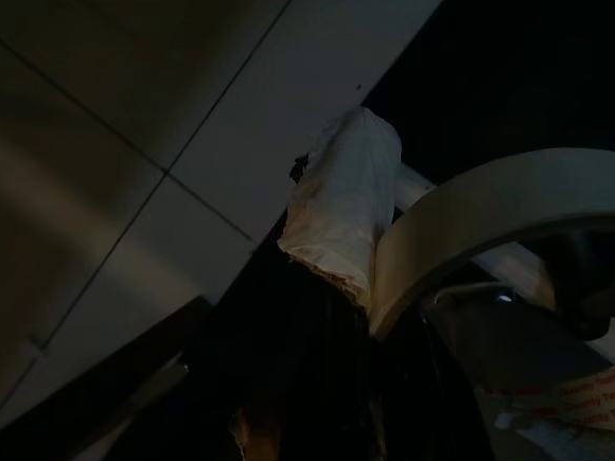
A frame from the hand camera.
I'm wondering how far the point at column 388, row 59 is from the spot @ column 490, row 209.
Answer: 61.6 cm.
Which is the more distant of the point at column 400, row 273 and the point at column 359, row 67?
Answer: The point at column 359, row 67.
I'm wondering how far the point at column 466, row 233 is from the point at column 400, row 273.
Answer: 1.4 cm.
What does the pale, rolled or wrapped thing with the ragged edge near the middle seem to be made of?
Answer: It seems to be made of paper or a thin, paper-like material.
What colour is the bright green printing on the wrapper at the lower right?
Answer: It's red or orange, not green.
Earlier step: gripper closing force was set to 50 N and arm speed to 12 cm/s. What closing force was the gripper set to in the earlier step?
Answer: The gripper closing force was set to 50 N.
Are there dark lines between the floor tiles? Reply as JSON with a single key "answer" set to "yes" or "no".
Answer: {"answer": "yes"}
